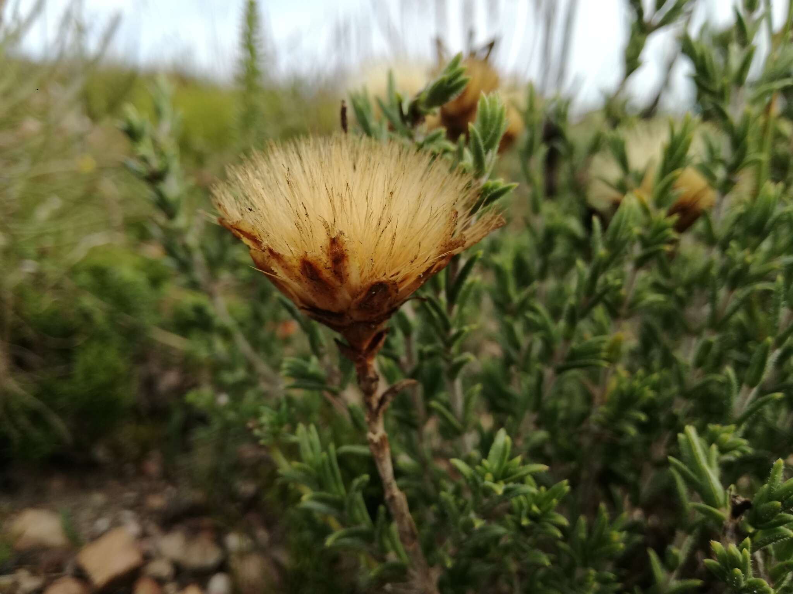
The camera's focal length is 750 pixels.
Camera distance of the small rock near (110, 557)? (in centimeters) Roughly 38.5 cm.
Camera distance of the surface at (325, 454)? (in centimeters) Roughly 29.7 cm.
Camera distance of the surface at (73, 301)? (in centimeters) Roughly 52.0 cm.
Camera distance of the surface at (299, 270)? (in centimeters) Roughly 23.5 cm.
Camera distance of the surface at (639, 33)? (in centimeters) Roughly 34.8 cm.
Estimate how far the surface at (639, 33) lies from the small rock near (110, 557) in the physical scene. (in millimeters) Roughly 368 mm.
